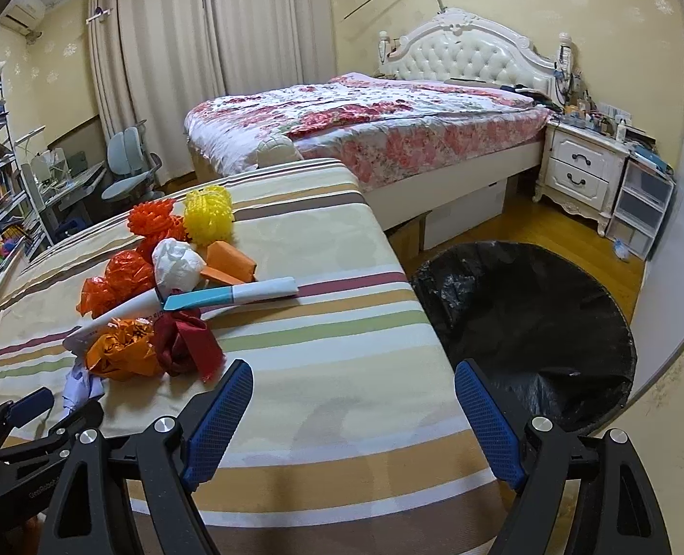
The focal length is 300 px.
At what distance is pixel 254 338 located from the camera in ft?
0.60

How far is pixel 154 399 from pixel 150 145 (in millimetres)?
2919

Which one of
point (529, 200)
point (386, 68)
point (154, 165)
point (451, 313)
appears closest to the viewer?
point (451, 313)

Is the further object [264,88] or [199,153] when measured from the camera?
[264,88]

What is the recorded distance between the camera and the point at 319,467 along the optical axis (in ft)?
0.39

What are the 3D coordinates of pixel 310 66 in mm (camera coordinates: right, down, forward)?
(-365, -2253, 2589)

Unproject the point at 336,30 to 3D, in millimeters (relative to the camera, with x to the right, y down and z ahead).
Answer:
(-97, -2762, 2480)

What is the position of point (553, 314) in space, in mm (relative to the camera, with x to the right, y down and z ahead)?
(275, 47, 316)

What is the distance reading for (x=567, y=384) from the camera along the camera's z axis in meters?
0.27

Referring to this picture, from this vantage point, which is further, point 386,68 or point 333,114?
point 386,68

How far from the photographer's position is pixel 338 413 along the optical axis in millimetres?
142

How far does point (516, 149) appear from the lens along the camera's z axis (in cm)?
123.0

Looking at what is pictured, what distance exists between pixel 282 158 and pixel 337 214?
394mm

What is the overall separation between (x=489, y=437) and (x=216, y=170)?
884 mm

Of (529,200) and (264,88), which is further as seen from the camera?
(264,88)

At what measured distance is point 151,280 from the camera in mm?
207

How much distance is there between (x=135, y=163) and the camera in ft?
6.25

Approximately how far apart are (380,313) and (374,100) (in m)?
1.06

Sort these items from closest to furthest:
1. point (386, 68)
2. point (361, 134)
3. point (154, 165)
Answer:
point (361, 134)
point (154, 165)
point (386, 68)

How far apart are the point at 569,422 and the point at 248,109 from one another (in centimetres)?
159.7

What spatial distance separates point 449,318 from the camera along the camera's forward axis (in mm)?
322

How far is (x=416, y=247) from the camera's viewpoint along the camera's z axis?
1222 millimetres

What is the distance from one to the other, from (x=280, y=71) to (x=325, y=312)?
3.16 m
